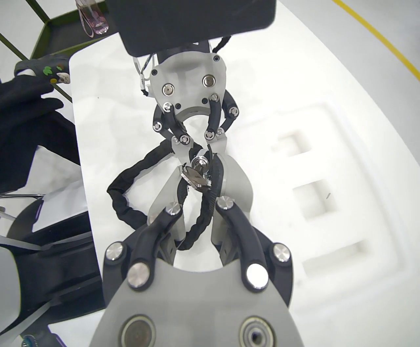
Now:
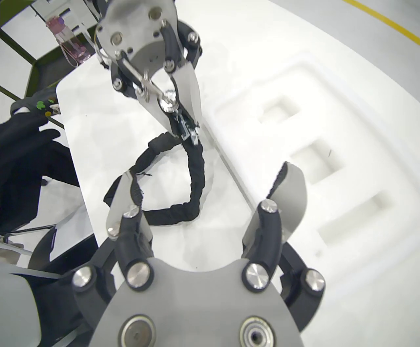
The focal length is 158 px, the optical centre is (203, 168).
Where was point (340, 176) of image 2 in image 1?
[332, 218]
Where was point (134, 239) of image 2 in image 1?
on the gripper
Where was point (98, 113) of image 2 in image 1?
[113, 99]
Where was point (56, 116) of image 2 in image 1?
[62, 84]
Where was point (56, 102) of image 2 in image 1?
[65, 71]
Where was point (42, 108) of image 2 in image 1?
[48, 74]
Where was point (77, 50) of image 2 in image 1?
[95, 19]
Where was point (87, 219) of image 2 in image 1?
[79, 198]
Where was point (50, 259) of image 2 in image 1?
[33, 230]
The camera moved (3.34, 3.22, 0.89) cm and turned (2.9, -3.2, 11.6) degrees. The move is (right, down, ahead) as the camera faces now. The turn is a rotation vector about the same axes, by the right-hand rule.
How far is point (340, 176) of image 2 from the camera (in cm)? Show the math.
In image 1: (332, 218)
Lens distortion: too large to triangulate
Depth: about 19.6 cm
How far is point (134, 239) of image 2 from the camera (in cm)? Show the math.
In image 1: it moves with the camera, so can't triangulate
Depth: about 7.2 cm
